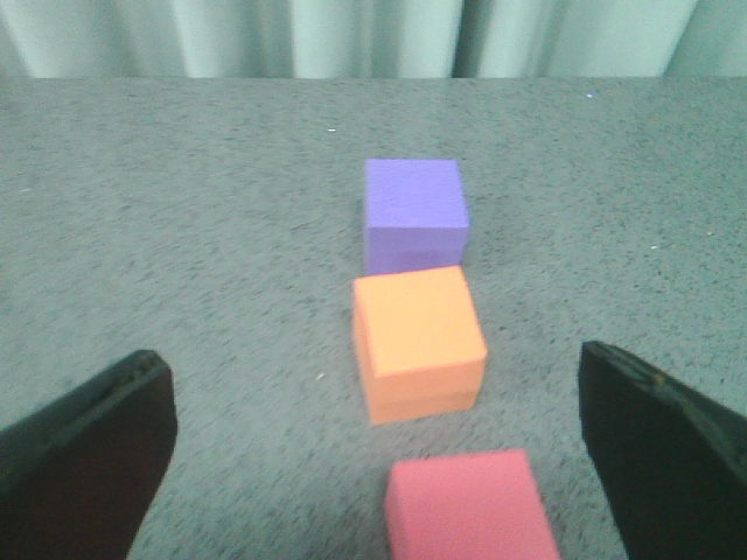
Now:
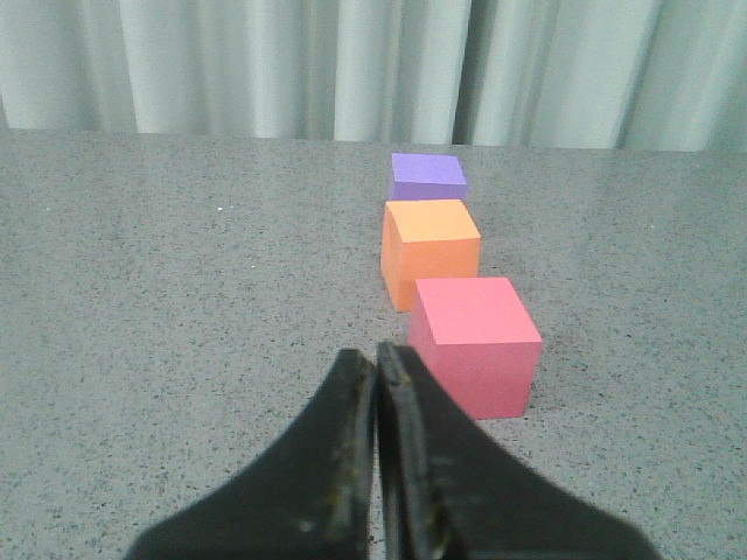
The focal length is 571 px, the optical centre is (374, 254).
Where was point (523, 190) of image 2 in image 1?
[543, 169]
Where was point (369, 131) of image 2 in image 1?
[341, 65]
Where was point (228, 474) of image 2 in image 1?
out of view
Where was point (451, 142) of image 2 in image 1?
[450, 76]
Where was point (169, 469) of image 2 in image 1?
out of view
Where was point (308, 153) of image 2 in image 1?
[262, 110]
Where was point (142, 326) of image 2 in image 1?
hidden
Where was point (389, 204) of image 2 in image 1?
[359, 283]
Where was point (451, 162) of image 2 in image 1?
[447, 175]
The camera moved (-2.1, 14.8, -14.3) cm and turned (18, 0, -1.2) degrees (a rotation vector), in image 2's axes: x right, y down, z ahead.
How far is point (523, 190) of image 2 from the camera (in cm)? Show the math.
Match in image 1: (543, 169)
Lens distortion: small
With the camera's turn undone = (543, 169) rotated by (-18, 0, 1.2) degrees = (544, 353)
Disparity in y = 353 - 190 = 163 px
Pixels from centre = 353 - 254 = 99 px
Depth = (focal length * move down - pixels from centre * move ahead) / disparity = (571 * 14.8 - 99 * (-14.3)) / 163 = (8450.8 - (-1415.7)) / 163 = 9866.5 / 163 = 60.5 cm
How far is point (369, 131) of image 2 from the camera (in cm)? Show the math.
Match in image 1: (341, 65)
Lens distortion: small
With the camera's turn undone = (341, 65) rotated by (-18, 0, 1.2) degrees = (345, 250)
Disparity in y = 250 - 131 = 119 px
Pixels from centre = 250 - 254 = -4 px
Depth = (focal length * move down - pixels from centre * move ahead) / disparity = (571 * 14.8 - (-4) * (-14.3)) / 119 = (8450.8 - 57.2) / 119 = 8393.6 / 119 = 70.5 cm
